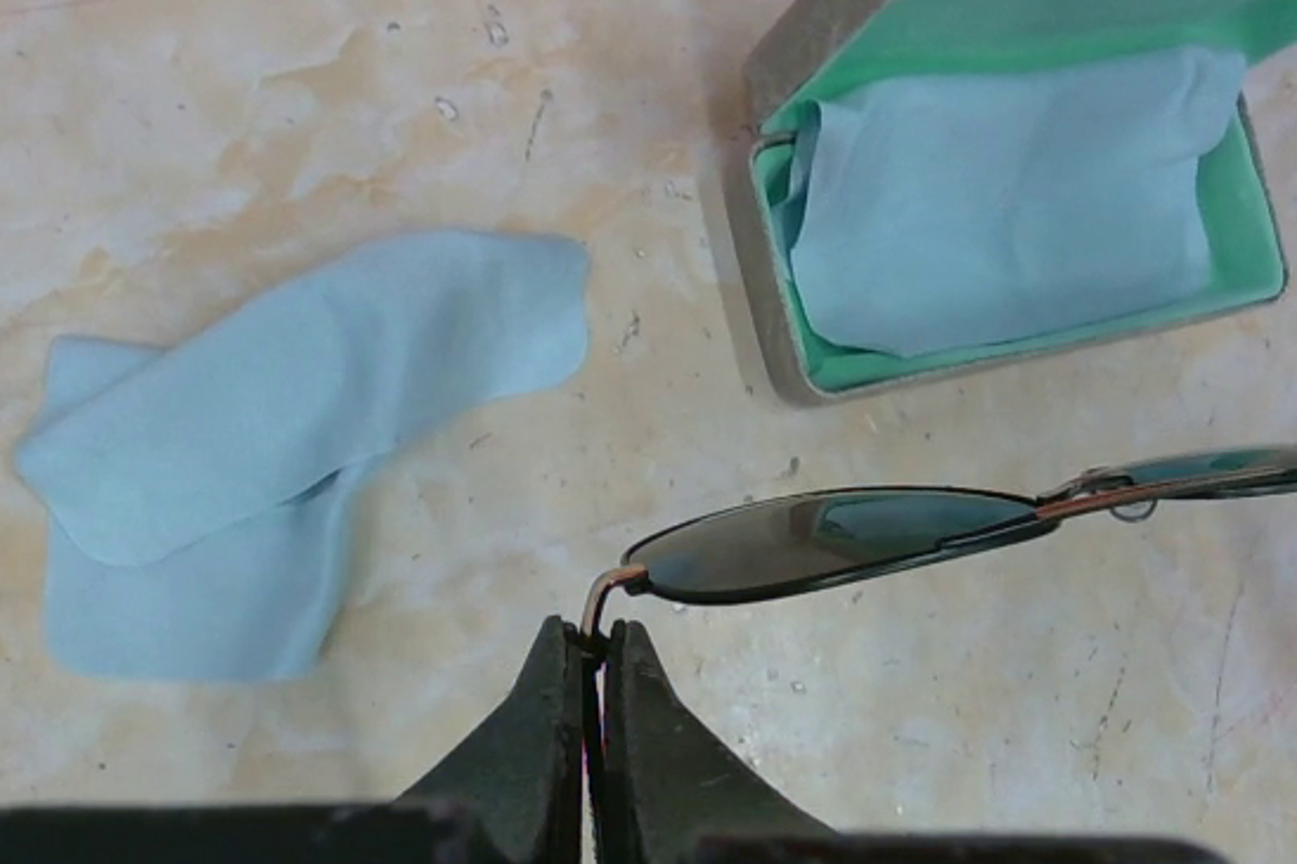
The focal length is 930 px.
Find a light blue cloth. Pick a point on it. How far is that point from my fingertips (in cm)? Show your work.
Where the fingertips would meet: at (600, 646), depth ~ 14.9 cm
Light blue cloth: at (964, 211), depth ~ 24.6 cm
Forward = object depth - fingertip depth = 24.6 - 14.9 = 9.7 cm
Right of the fingertips ~ 9.8 cm
Down from the fingertips ~ -10.4 cm
Straight-line distance = sqrt(forward**2 + right**2 + down**2) = sqrt(9.7**2 + 9.8**2 + (-10.4)**2) = 17.3 cm
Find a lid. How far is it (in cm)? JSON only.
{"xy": [879, 17], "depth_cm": 17.0}
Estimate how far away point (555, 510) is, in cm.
22.1
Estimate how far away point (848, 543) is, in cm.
12.9
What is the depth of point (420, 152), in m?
0.219
